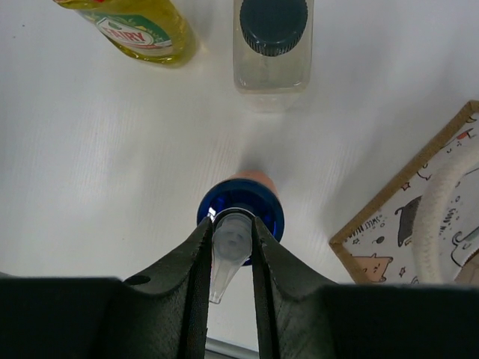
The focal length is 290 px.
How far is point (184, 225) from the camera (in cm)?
35.9
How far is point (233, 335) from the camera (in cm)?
37.6
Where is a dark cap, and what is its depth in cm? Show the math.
Position in the image: (273, 24)
Endpoints: (242, 28), (304, 28)
Size in pixels = 304 - 242 = 62 px
Physical size ≈ 3.3 cm
Depth = focal length × physical size / size in pixels = 290 × 3.3 / 62 = 15.4 cm
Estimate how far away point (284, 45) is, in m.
0.16
